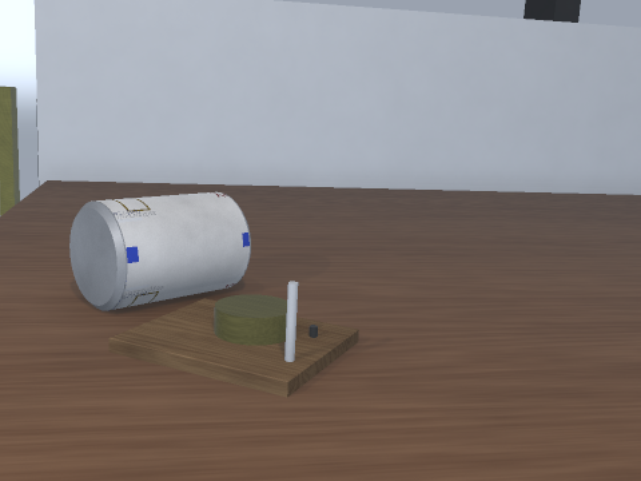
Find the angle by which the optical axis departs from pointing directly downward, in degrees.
78
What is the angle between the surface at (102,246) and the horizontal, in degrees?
90
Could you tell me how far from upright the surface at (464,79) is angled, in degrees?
0
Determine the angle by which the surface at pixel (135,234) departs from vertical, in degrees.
32
